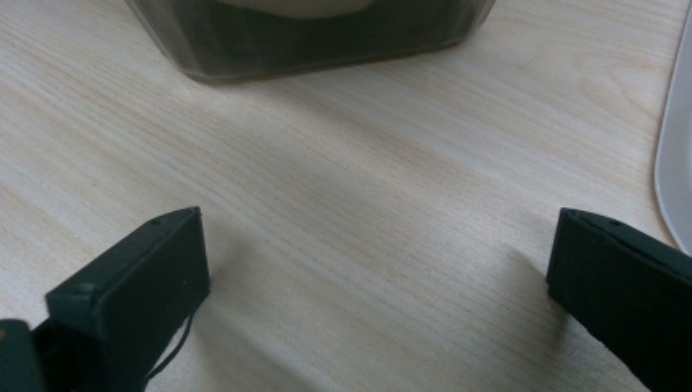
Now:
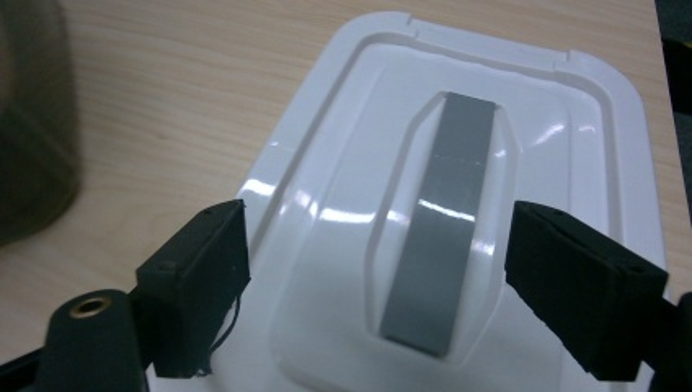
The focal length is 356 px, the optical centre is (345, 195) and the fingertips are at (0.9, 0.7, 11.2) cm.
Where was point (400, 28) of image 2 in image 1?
out of view
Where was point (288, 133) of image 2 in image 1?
out of view
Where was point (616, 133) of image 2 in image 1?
out of view
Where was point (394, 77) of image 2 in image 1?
out of view
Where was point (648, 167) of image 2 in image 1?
out of view
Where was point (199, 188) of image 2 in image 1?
[616, 35]
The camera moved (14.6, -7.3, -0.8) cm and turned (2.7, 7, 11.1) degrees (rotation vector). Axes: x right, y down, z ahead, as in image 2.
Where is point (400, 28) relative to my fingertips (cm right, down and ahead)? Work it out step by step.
In image 1: out of view, so can't triangulate
Depth by eye ≈ 21.4 cm
Right of the camera = (x - centre x) × depth / focal length = (400 - 345) × 21.4 / 356 = 3.3 cm
Down from the camera = (y - centre y) × depth / focal length = (28 - 195) × 21.4 / 356 = -10.0 cm
From the fingertips = (right, down, depth) - fingertips = (3.3, -10.0, 21.4) - (0.9, 0.7, 11.2) = (2.4, -10.7, 10.2) cm
Would the fingertips close on that exact spot? no
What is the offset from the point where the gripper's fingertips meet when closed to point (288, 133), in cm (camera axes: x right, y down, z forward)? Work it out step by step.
In image 1: out of view, so can't triangulate
Depth by eye ≈ 17.6 cm
Right of the camera = (x - centre x) × depth / focal length = (288 - 345) × 17.6 / 356 = -2.8 cm
Down from the camera = (y - centre y) × depth / focal length = (133 - 195) × 17.6 / 356 = -3.1 cm
From the fingertips = (right, down, depth) - fingertips = (-2.8, -3.1, 17.6) - (0.9, 0.7, 11.2) = (-3.7, -3.8, 6.4) cm
Would the fingertips close on that exact spot? no
